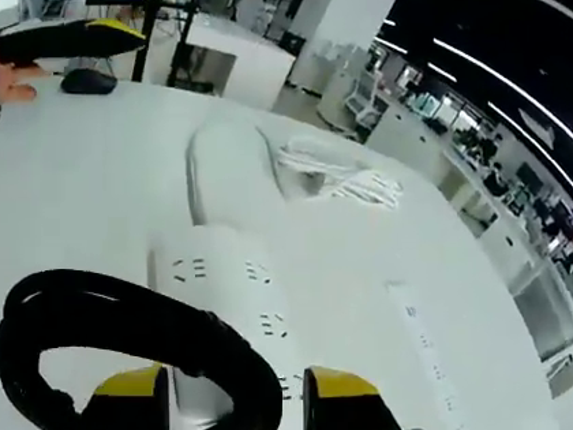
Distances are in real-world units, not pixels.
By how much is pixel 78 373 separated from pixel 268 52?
2.025 meters

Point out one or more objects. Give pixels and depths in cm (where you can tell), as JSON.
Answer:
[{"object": "coiled black charger cable", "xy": [123, 356]}, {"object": "white power strip", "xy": [247, 294], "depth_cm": 18.5}, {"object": "white desk", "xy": [7, 234], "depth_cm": 14.8}]

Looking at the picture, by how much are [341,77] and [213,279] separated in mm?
3869

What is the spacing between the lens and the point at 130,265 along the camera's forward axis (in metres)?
0.192

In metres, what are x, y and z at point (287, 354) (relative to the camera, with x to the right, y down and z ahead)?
(0.003, 0.088, 0.169)

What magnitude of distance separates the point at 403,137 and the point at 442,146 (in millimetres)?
418

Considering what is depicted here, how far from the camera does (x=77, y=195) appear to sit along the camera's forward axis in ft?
0.696

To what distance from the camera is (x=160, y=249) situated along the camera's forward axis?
192 mm

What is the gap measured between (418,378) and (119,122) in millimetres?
474

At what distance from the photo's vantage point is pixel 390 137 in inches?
102.77

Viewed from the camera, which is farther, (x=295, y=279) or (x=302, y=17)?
(x=302, y=17)

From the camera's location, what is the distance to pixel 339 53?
149.99 inches

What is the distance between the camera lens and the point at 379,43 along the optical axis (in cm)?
491.3

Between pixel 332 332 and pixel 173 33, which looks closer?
pixel 332 332

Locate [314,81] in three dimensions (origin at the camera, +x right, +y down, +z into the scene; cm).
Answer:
(51.1, -213.5, 427.0)

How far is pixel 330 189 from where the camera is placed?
15.26 inches

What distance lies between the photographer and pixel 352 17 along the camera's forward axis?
12.058 feet

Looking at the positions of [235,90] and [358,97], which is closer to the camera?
[235,90]
